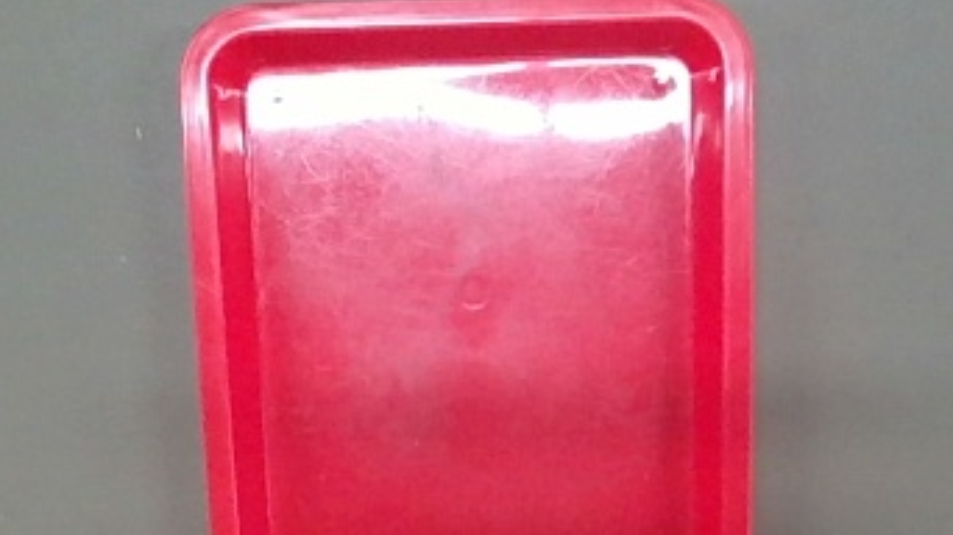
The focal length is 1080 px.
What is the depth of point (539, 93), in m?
0.523
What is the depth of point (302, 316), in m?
0.543
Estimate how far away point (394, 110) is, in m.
0.525
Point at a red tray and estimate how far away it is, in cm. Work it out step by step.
Pixel: (472, 210)
Edges: (201, 349), (749, 333)
Apparent size = sqrt((749 - 201)^2 + (349 - 333)^2) = 548 px
True size: about 26.2 cm
Distance = focal length * true size / apparent size = 1080 * 26.2 / 548 = 51.6 cm
